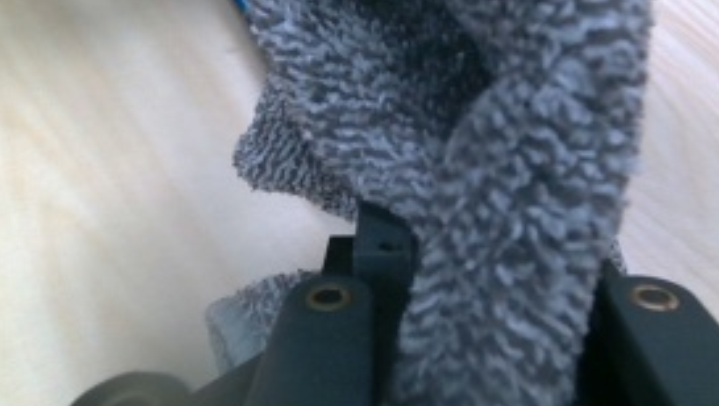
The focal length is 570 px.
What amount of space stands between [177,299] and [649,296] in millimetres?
143

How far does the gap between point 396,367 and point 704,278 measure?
13.7 cm

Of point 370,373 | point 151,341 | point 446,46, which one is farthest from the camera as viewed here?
point 151,341

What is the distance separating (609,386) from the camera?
7.0cm

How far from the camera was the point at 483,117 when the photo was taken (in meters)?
0.070

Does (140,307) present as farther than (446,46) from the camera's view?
Yes

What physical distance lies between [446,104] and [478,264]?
31 mm

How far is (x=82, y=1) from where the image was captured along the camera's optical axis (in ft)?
0.748

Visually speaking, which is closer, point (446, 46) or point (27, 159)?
point (446, 46)

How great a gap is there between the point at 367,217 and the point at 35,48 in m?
0.189

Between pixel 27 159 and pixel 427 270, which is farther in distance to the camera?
pixel 27 159

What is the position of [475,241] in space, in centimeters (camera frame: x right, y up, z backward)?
(1.4, -0.5, -7.0)

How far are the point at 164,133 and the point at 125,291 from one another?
0.181 ft

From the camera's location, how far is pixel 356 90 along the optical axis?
3.61 inches

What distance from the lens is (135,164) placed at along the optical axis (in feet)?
0.654

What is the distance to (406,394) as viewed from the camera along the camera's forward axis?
7.3cm

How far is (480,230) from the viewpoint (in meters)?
0.070

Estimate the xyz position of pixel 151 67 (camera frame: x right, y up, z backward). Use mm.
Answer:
(-76, 50, -214)

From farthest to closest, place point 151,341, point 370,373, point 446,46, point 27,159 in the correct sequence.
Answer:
point 27,159
point 151,341
point 446,46
point 370,373

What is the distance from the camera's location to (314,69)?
91 millimetres

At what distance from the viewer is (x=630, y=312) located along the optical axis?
6.9cm

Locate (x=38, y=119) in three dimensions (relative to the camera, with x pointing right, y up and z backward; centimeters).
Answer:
(-11.3, 3.0, -20.9)

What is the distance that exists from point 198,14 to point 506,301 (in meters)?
0.192
